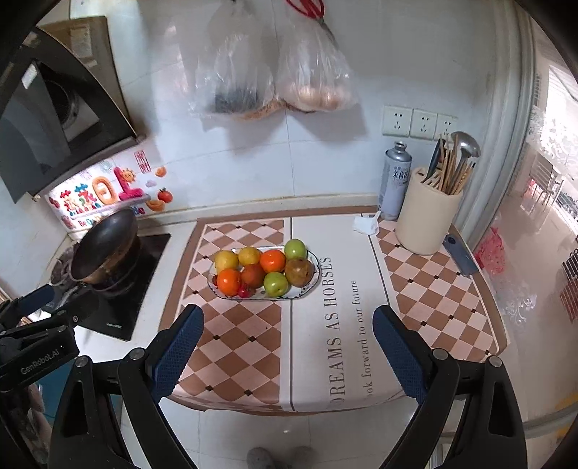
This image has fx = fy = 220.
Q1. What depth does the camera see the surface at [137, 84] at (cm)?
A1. Roughly 38.8 cm.

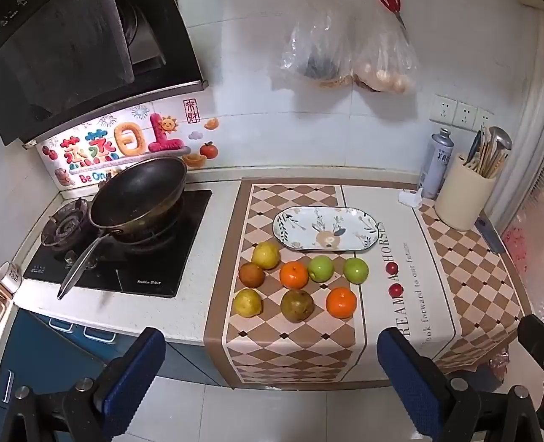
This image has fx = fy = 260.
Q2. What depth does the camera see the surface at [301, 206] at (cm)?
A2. Roughly 71.8 cm.

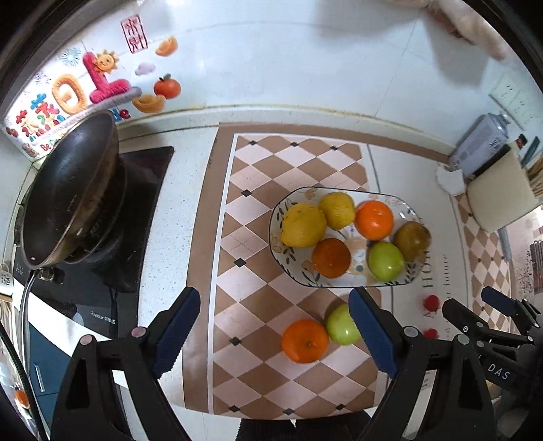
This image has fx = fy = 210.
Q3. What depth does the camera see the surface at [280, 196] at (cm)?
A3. Roughly 35.1 cm.

